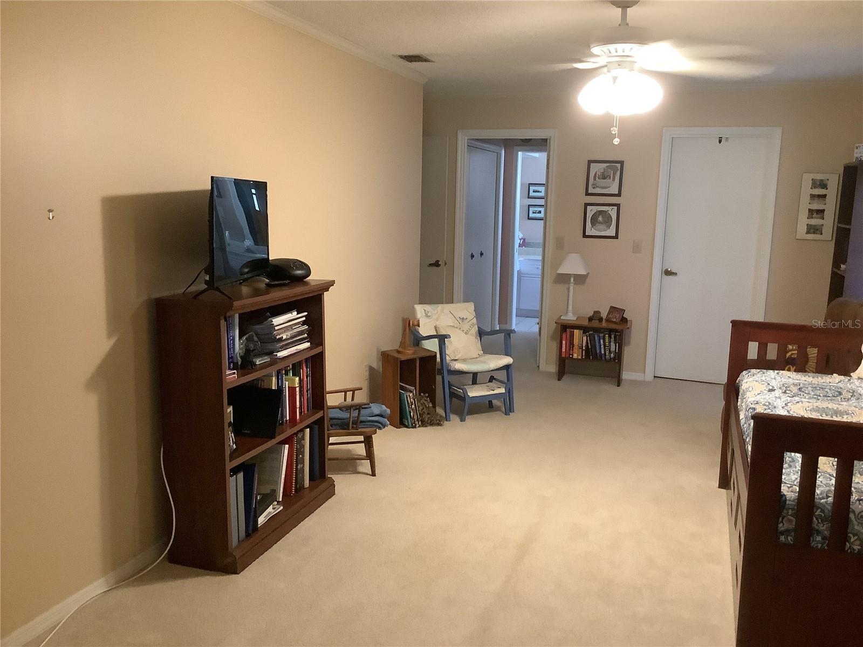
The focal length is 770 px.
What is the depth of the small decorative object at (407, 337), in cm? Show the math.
Opposite edges: (411, 318), (406, 354)
Physical size ≈ 24.8 cm
Size in the image = sqrt((411 - 406)^2 + (354 - 318)^2) = 36 px
Depth = focal length * physical size / size in the image = 770 * 24.8 / 36 = 530.4 cm
